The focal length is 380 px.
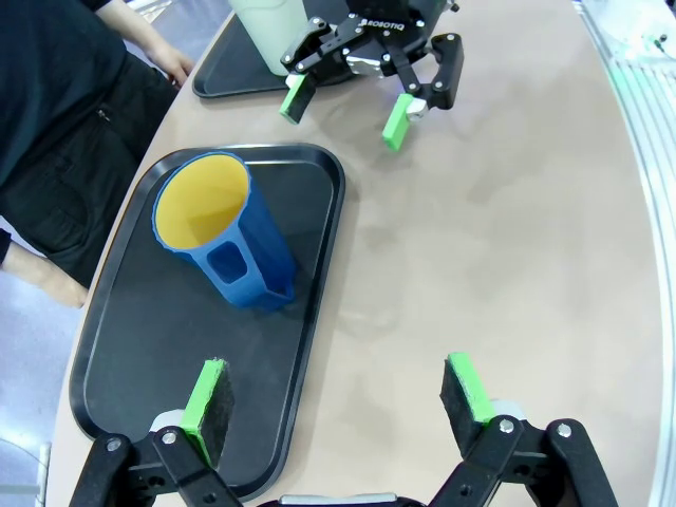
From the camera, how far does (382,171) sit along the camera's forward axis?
36.3cm

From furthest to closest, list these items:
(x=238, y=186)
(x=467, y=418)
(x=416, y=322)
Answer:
1. (x=416, y=322)
2. (x=238, y=186)
3. (x=467, y=418)

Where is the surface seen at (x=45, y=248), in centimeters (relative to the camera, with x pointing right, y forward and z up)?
(-44.2, 46.0, 2.0)

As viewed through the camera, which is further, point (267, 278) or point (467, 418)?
point (267, 278)

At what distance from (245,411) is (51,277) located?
1.399 ft

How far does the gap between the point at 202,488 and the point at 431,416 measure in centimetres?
22.5

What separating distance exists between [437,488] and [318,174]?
0.303 meters

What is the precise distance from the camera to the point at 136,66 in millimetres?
487

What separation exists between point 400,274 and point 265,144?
0.210 meters

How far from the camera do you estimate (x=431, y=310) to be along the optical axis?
0.985 feet

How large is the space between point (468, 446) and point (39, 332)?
2.194 metres

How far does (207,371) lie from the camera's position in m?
0.128

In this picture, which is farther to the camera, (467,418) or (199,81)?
(199,81)

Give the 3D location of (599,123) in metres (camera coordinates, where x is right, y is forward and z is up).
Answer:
(0.287, 0.330, 0.152)

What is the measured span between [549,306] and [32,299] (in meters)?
2.350

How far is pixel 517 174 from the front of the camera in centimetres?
32.9

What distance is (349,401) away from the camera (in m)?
0.286

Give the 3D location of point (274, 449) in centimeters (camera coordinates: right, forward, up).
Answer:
(-5.1, 27.9, -15.1)

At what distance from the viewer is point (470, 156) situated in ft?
1.141

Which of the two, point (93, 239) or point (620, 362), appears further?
point (93, 239)

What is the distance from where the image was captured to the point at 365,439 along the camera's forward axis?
27.1 centimetres

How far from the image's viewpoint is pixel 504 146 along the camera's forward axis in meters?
0.345

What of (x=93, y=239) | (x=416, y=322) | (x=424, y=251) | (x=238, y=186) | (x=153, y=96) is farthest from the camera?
(x=153, y=96)
